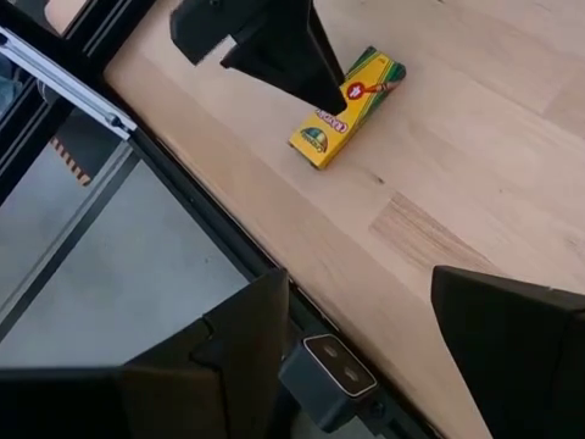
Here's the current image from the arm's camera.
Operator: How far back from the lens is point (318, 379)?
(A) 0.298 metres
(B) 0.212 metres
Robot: (B) 0.212 metres
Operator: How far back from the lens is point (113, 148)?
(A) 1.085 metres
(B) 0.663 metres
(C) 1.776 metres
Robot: (C) 1.776 metres
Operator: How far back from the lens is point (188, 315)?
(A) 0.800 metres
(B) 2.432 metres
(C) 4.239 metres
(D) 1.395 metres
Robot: (D) 1.395 metres
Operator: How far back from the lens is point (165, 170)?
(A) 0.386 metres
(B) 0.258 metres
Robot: (A) 0.386 metres
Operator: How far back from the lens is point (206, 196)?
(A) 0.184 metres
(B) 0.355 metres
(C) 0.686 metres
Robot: (B) 0.355 metres
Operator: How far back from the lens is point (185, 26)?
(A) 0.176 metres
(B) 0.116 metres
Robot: (A) 0.176 metres
